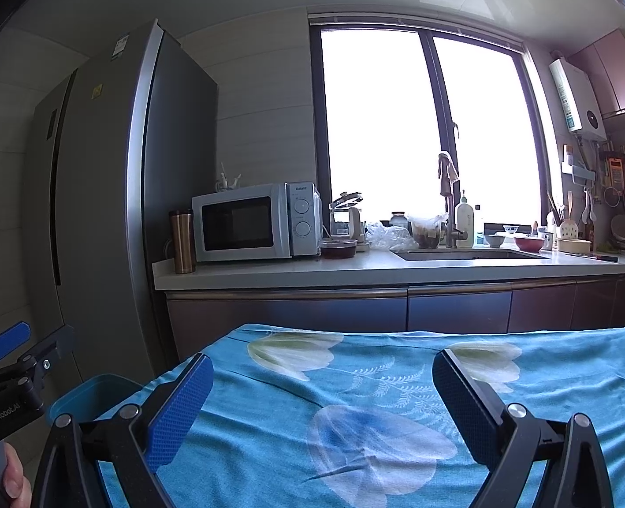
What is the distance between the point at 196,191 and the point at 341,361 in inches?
38.76

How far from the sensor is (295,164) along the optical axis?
4.072 feet

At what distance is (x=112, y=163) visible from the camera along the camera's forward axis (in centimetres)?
63.6

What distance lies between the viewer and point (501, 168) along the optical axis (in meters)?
1.233

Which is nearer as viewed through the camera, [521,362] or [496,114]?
[521,362]

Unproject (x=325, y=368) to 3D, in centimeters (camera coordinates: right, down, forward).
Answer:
(1.9, 16.2, 36.0)

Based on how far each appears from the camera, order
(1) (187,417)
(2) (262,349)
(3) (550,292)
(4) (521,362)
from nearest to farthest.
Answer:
(1) (187,417), (4) (521,362), (2) (262,349), (3) (550,292)

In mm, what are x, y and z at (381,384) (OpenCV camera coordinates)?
(88, 165, 308)

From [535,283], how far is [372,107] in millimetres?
1146

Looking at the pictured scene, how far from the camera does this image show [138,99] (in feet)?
2.075

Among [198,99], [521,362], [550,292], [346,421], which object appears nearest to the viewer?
[346,421]

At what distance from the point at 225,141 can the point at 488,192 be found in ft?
4.688

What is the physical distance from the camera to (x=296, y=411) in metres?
0.268

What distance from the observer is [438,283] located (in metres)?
0.667

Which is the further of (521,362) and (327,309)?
(327,309)

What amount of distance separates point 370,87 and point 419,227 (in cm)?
83.4

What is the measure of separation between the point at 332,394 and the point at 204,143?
1203 millimetres

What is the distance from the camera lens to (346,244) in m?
0.929

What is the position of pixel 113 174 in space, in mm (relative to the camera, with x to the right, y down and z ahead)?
(-604, -259, 638)

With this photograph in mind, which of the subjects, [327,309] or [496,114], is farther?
[496,114]

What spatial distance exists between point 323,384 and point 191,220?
26.93 inches

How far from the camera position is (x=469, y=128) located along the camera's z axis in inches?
48.50

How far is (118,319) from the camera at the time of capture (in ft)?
2.249
